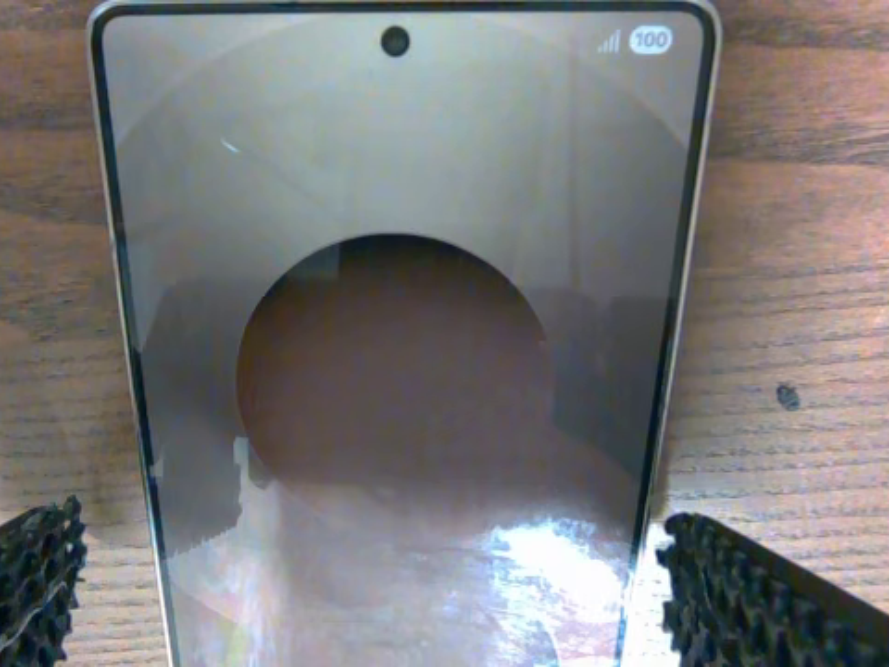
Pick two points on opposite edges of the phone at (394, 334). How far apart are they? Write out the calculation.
Physical span ≈ 7.9 cm
Endpoints: (125, 334), (678, 334)
Span in the image = 678 − 125 = 553 px
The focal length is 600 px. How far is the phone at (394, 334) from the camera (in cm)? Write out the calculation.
Distance = focal length × physical span / span in the image = 600 × 7.9 / 553 = 8.6 cm
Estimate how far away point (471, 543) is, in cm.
9.6
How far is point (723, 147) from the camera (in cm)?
8.5
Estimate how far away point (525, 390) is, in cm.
8.7
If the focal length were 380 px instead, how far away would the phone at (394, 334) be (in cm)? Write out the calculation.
Distance = focal length × physical span / span in the image = 380 × 7.9 / 553 = 5.4 cm
